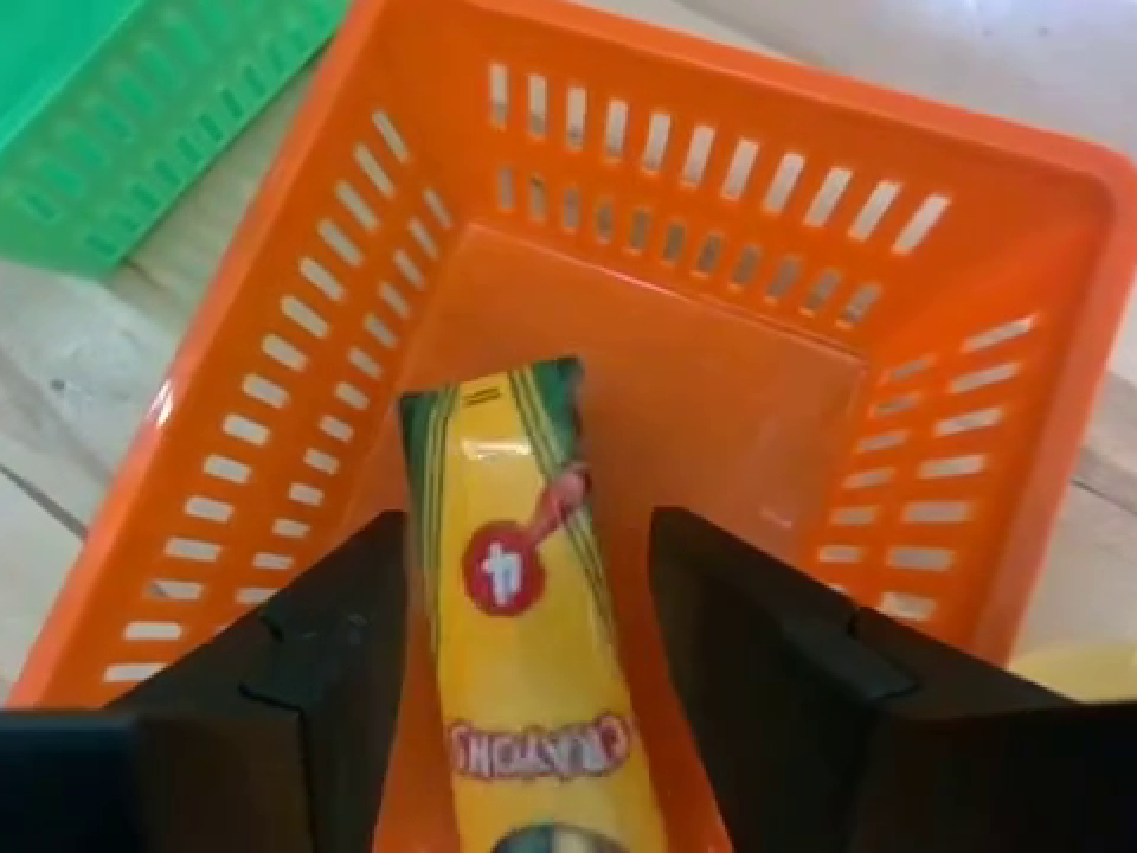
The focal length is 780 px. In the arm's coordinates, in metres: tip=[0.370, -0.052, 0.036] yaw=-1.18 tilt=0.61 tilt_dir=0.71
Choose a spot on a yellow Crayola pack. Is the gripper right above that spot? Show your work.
Yellow Crayola pack: pixel (503, 685)
Where the gripper would land: (553, 557)
Error right in the image ≈ -0.008 m
Error up in the image ≈ -0.018 m
Image right, in the arm's axes = (cos(yaw), sin(yaw)) = (cos(-1.18), sin(-1.18)) = (0.381, -0.925)
Image up, in the arm's axes = (-sin(yaw), cos(yaw)) = (0.925, 0.381)
Move = error right * image right + error up * image up = -0.008 * (0.381, -0.925) + (-0.018) * (0.925, 0.381) = (-0.020, 0.001) m
Goal = tip + move = (0.370, -0.052) + (-0.020, 0.001) = (0.350, -0.051) m
Length of the move = sqrt((-0.020)^2 + 0.001^2) = 0.02002 m
Lined up (within 0.02 m)? 0.02002 >= 0.02, so no
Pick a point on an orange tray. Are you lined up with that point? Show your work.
Orange tray: pixel (818, 257)
Where the gripper would land: (553, 557)
Error right in the image ≈ 0.045 m
Error up in the image ≈ 0.051 m
Image right, in the arm's axes = (cos(yaw), sin(yaw)) = (cos(-1.18), sin(-1.18)) = (0.381, -0.925)
Image up, in the arm's axes = (-sin(yaw), cos(yaw)) = (0.925, 0.381)
Move = error right * image right + error up * image up = 0.045 * (0.381, -0.925) + 0.051 * (0.925, 0.381) = (0.064, -0.022) m
Goal = tip + move = (0.370, -0.052) + (0.064, -0.022) = (0.434, -0.074) m
Length of the move = sqrt(0.064^2 + (-0.022)^2) = 0.068 m
Lined up (within 0.02 m)? 0.068 >= 0.02, so no
